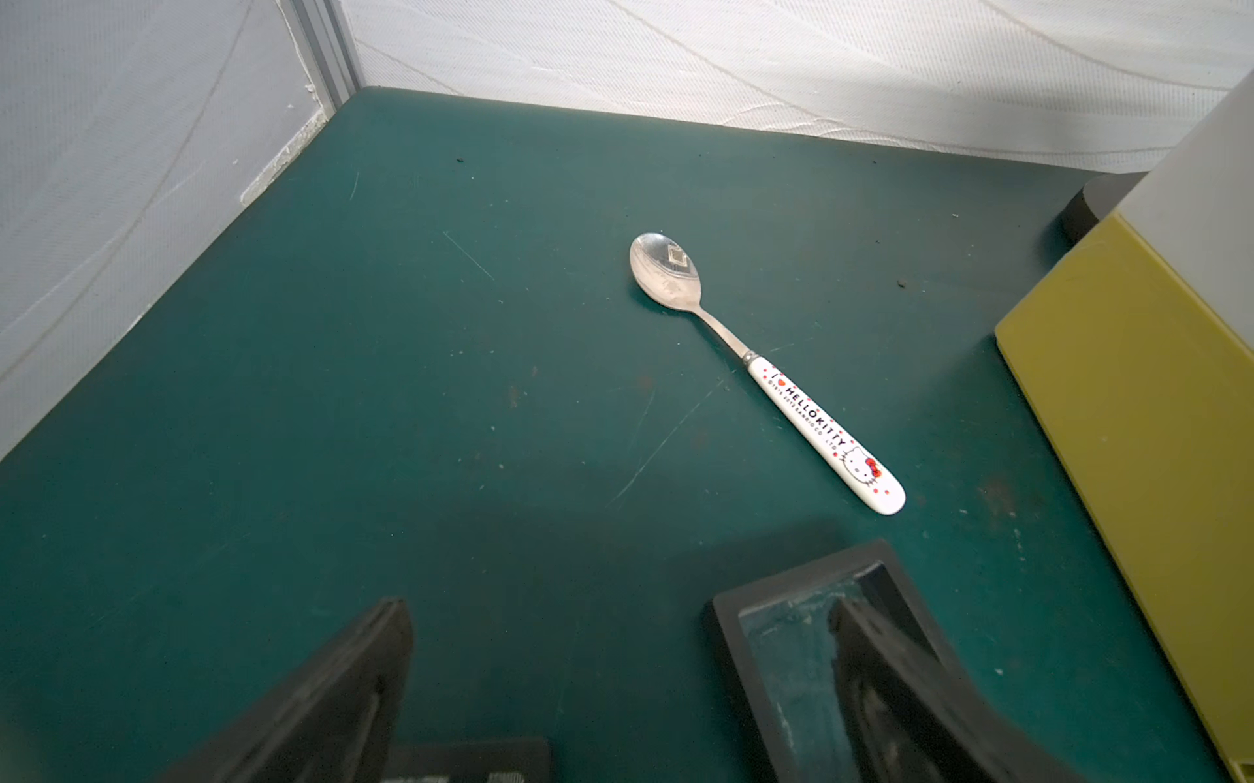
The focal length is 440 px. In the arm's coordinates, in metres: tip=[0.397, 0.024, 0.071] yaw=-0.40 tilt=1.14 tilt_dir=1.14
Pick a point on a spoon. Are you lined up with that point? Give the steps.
Spoon: at (663, 270)
Where the gripper would land if it went straight down: (612, 667)
Error right in the picture ≈ 0.026 m
Error up in the picture ≈ 0.167 m
Picture right, in the arm's axes = (cos(yaw), sin(yaw)) = (cos(-0.40), sin(-0.40)) = (0.921, -0.389)
Picture up, in the arm's axes = (-sin(yaw), cos(yaw)) = (0.389, 0.921)
Move = error right × picture right + error up × picture up = 0.026 × (0.921, -0.389) + 0.167 × (0.389, 0.921) = (0.089, 0.144) m
Goal = tip + move = (0.397, 0.024) + (0.089, 0.144) = (0.486, 0.168) m
Distance to move = √(0.089² + 0.144²) = 0.169 m
Lined up (within 0.02 m)? 0.169 ≥ 0.02, so no
